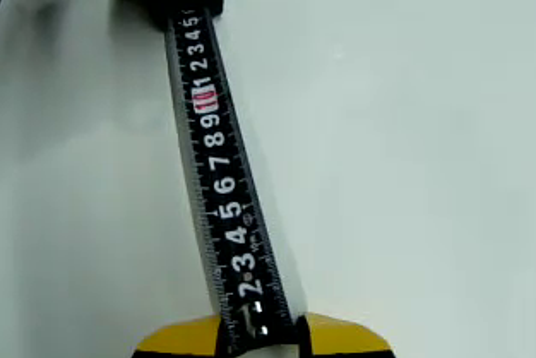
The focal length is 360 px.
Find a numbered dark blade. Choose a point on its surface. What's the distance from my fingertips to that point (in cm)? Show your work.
Where the fingertips would meet: at (278, 310), depth ≈ 12.5 cm
Numbered dark blade: at (235, 245), depth ≈ 12.2 cm
Forward = object depth - fingertip depth = 12.2 - 12.5 = -0.3 cm
Right of the fingertips ≈ -1.5 cm
Down from the fingertips ≈ -2.7 cm
Total distance = sqrt(forward^2 + right^2 + down^2) = sqrt((-0.3)^2 + (-1.5)^2 + (-2.7)^2) = 3.1 cm
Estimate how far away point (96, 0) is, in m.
0.21
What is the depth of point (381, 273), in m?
0.13
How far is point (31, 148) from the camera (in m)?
0.16
